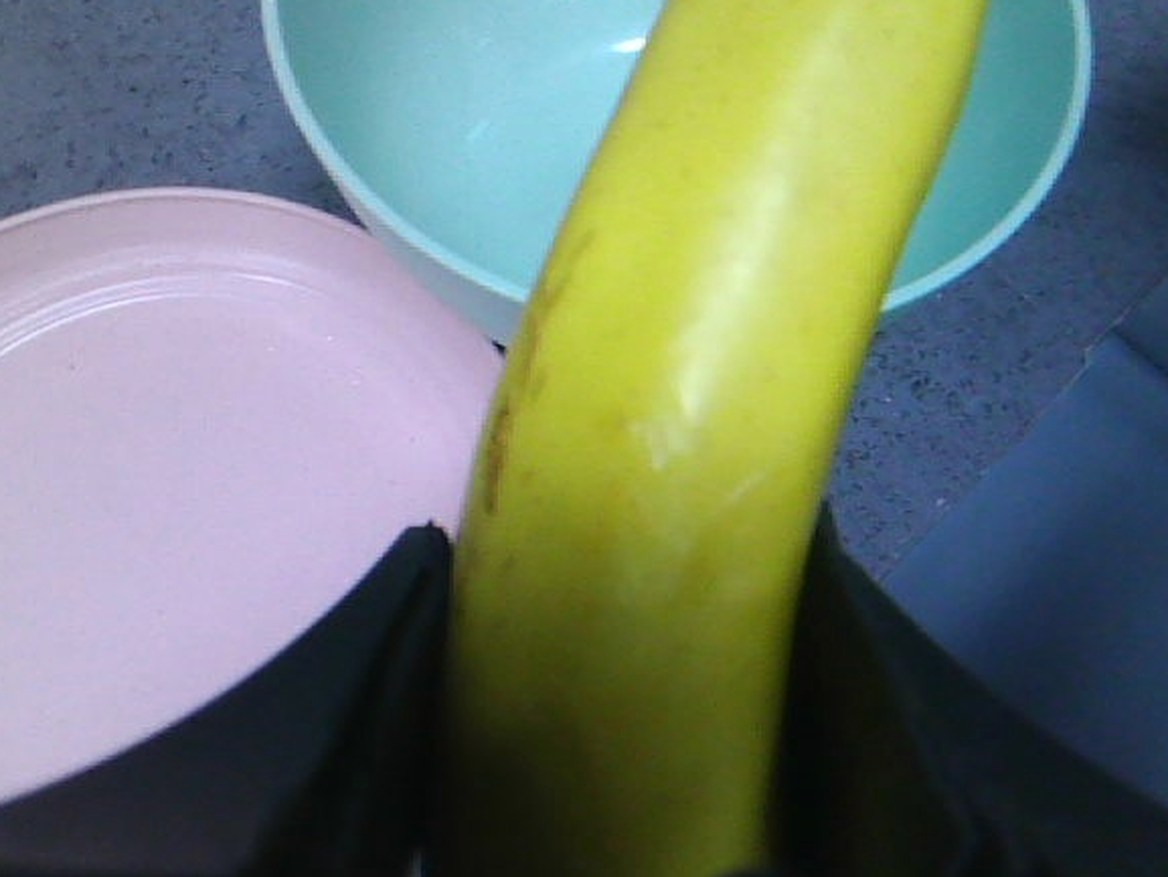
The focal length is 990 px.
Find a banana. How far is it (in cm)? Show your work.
Position in the image: (687, 351)
Opposite edges: (505, 376), (830, 460)
Span in pixels = sqrt((830 - 505)^2 + (460 - 376)^2) = 336 px
True span: about 3.6 cm
Depth = focal length * true span / span in pixels = 990 * 3.6 / 336 = 10.6 cm
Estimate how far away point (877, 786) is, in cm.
8.7
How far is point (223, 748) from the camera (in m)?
0.074
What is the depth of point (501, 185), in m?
0.307
